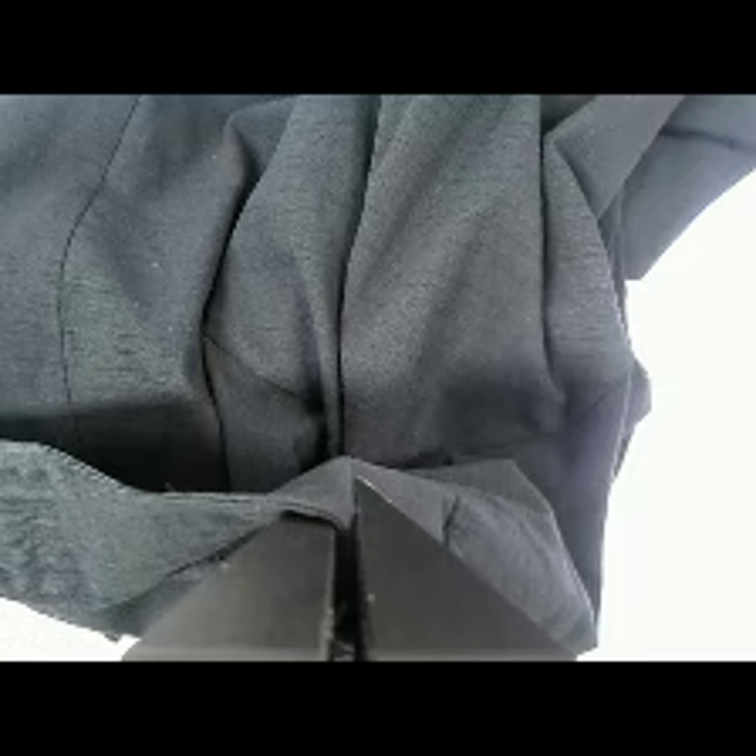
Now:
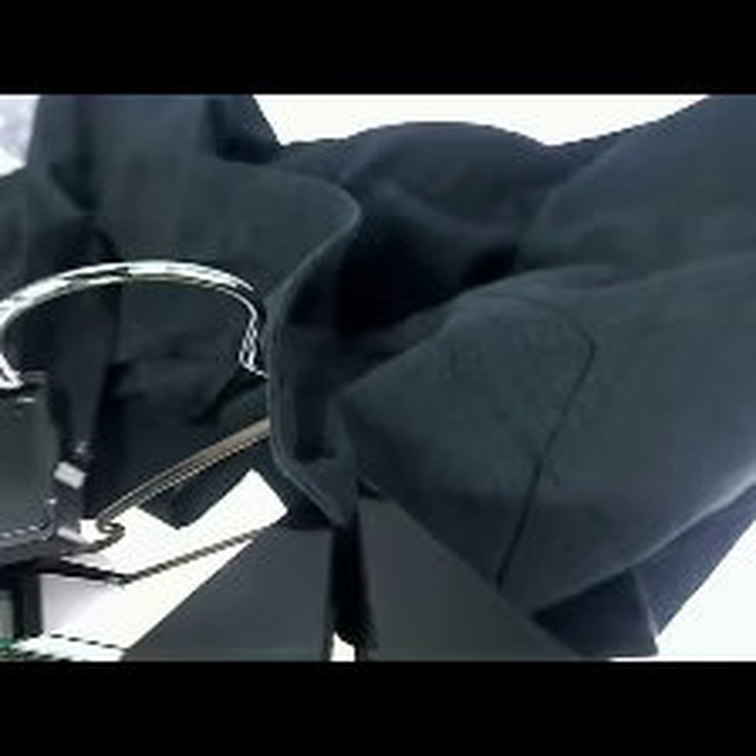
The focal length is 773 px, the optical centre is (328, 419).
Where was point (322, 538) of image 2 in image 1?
on the gripper
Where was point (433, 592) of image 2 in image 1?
on the gripper
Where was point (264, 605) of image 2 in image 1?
on the gripper
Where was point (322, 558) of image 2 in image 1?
on the gripper
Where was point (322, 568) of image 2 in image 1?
on the gripper
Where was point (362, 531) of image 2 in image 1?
on the gripper
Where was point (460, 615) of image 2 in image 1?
on the gripper
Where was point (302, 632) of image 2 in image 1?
on the gripper
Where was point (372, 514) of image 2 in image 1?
on the gripper
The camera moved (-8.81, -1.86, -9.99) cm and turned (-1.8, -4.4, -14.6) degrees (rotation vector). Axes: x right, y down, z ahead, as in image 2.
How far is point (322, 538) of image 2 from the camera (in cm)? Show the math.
Same point in image 1: it moves with the camera, so can't triangulate
Estimated depth ≈ 13.2 cm
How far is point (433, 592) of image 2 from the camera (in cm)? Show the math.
Same point in image 1: it moves with the camera, so can't triangulate
Estimated depth ≈ 11.2 cm
